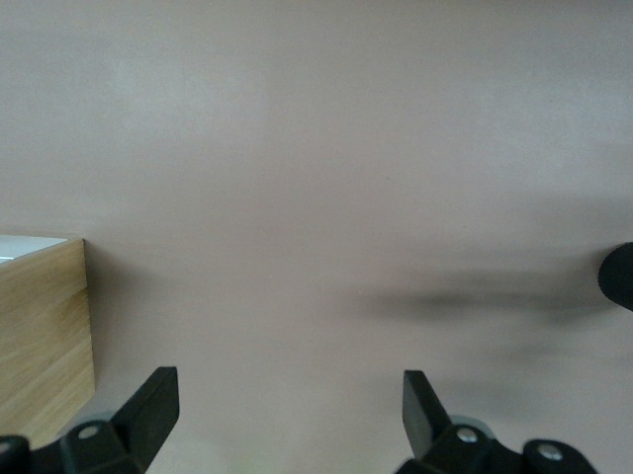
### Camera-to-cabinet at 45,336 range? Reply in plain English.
I'd estimate 48.7 centimeters.

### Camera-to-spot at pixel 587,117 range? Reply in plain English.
I'd estimate 49.4 centimeters.

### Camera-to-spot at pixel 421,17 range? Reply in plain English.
I'd estimate 47.2 centimeters.

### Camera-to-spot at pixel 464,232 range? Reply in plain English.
I'd estimate 53.4 centimeters.

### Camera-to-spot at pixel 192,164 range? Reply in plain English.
I'd estimate 52.2 centimeters.

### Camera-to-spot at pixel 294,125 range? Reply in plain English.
I'd estimate 50.6 centimeters.

